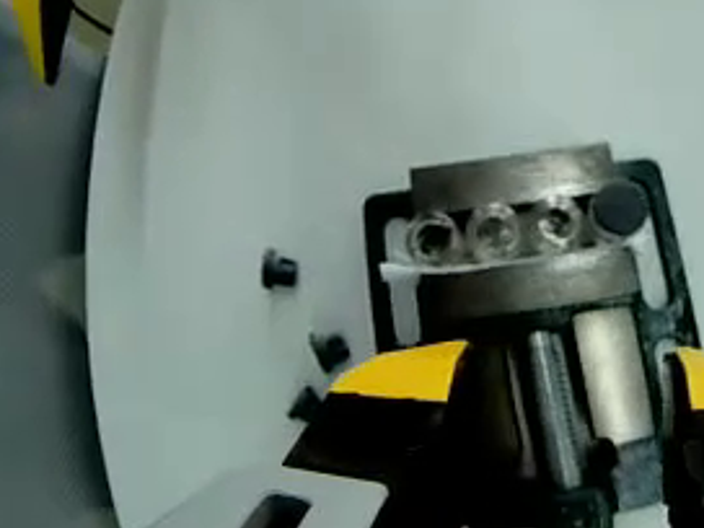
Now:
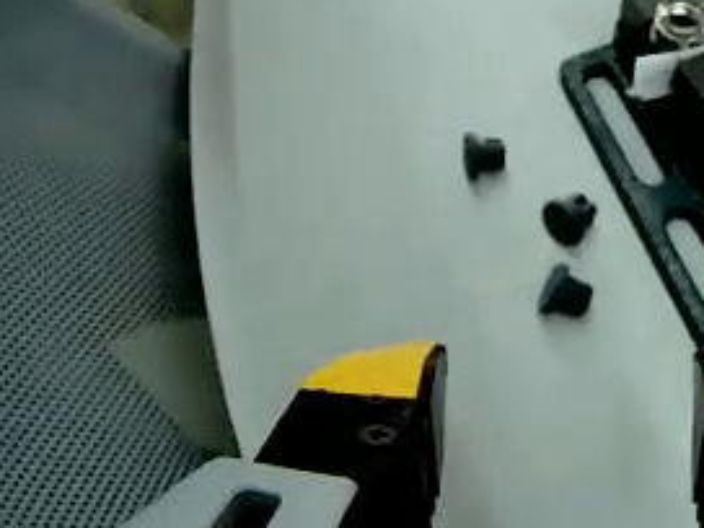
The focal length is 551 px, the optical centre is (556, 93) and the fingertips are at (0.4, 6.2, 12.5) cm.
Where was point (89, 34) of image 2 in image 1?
[22, 65]
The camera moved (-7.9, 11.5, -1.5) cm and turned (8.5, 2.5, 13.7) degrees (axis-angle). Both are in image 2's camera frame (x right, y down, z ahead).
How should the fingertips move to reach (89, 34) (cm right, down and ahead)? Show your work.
Same point in image 1: (22, 65)
Lens distortion: too large to triangulate
Depth by eye ≈ 20.0 cm
Right of the camera ≈ -23.3 cm
Down from the camera ≈ -3.0 cm
Offset = (right, down, depth) - fingertips = (-23.3, -3.0, 20.0) - (0.4, 6.2, 12.5) = (-23.7, -9.2, 7.5) cm
Would closing now pinch that exact spot? no
